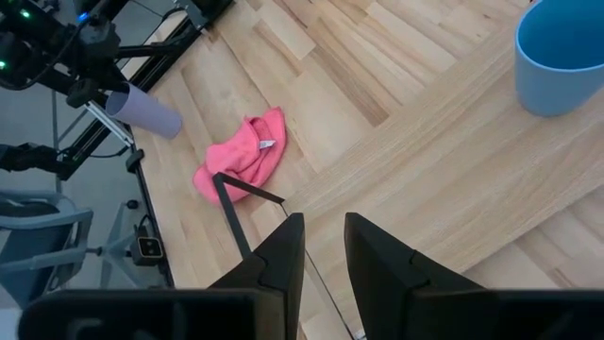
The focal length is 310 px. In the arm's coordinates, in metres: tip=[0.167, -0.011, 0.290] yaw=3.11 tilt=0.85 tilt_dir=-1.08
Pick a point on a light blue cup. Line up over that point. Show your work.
Light blue cup: at (561, 27)
Going straight down, the gripper lands at: (436, 265)
Gap right in the image: about 0.143 m
Gap up in the image: about 0.197 m
Image right, in the arm's axes = (cos(yaw), sin(yaw)) = (cos(3.11), sin(3.11)) = (-1.000, 0.032)
Image up, in the arm's axes = (-sin(yaw), cos(yaw)) = (-0.032, -1.000)
Move = gap right * image right + gap up * image up = 0.143 * (-1.000, 0.032) + 0.197 * (-0.032, -1.000) = (-0.149, -0.192) m
Target = tip + move = (0.167, -0.011) + (-0.149, -0.192) = (0.018, -0.203) m
Length of the move = sqrt((-0.149)^2 + (-0.192)^2) = 0.243 m
Lined up to begin with (within 0.02 m)? 0.243 >= 0.02, so no
